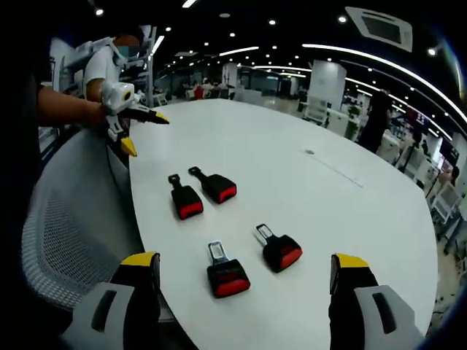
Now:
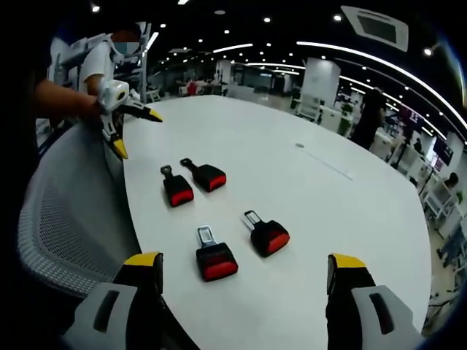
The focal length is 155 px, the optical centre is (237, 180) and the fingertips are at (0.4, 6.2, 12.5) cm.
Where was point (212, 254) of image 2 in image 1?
[224, 271]
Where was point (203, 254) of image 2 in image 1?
[215, 271]
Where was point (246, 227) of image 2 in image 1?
[258, 242]
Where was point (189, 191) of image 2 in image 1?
[198, 203]
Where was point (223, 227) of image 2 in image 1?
[235, 242]
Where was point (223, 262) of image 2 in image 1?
[235, 280]
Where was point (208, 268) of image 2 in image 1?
[220, 285]
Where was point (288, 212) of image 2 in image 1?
[300, 224]
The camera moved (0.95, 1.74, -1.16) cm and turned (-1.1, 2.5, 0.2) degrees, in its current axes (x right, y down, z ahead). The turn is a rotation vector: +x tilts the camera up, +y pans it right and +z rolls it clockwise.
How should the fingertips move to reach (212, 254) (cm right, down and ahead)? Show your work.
Match in image 1: (224, 271)
Lens distortion: too large to triangulate
Depth ≈ 19.7 cm
Right of the camera ≈ -3.6 cm
Down from the camera ≈ 10.3 cm
From the fingertips = (right, down, depth) - fingertips = (-3.6, 10.3, 19.7) - (0.4, 6.2, 12.5) = (-4.0, 4.1, 7.2) cm
Between the fingers? no
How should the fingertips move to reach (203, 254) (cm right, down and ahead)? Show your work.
Match in image 1: (215, 271)
Lens distortion: too large to triangulate
Depth ≈ 19.6 cm
Right of the camera ≈ -4.8 cm
Down from the camera ≈ 10.5 cm
From the fingertips = (right, down, depth) - fingertips = (-4.8, 10.5, 19.6) - (0.4, 6.2, 12.5) = (-5.2, 4.3, 7.1) cm
Between the fingers? no
